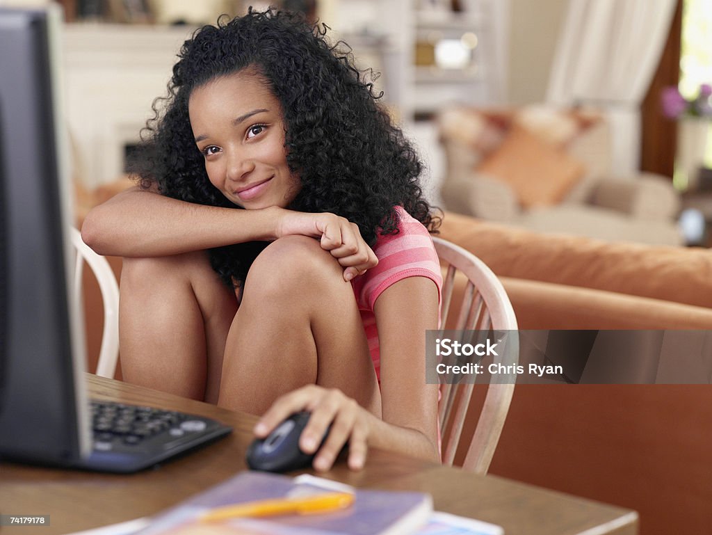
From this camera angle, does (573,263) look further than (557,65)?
No

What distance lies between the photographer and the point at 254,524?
20.4 inches

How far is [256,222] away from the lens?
1111 millimetres

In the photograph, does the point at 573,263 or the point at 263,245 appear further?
the point at 573,263

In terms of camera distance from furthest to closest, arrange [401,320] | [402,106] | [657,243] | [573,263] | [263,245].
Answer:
[402,106] > [657,243] > [573,263] > [263,245] > [401,320]

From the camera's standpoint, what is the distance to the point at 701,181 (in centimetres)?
491

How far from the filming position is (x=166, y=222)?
1.15 meters

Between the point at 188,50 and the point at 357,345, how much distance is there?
0.47m

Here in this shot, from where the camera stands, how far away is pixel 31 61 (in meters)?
0.51

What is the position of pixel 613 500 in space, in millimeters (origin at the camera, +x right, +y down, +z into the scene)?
(409, 370, 1450)

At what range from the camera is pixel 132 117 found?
4648 mm

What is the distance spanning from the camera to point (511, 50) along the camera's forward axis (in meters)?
6.50

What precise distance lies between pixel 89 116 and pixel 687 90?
3.65 meters

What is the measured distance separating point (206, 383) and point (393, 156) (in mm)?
413

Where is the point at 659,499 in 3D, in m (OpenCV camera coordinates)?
(0.47, 0.35, 1.40)

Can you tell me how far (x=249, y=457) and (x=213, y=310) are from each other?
0.55 m

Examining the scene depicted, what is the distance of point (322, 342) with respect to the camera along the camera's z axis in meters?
1.03

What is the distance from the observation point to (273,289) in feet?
3.14

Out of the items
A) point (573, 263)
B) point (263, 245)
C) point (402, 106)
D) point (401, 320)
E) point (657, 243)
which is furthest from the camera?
point (402, 106)

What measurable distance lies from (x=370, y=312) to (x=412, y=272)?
147 millimetres

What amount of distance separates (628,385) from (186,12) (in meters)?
4.15

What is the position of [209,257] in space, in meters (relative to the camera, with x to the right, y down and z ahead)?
(-0.19, -0.01, 1.21)

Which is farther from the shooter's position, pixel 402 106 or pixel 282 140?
pixel 402 106
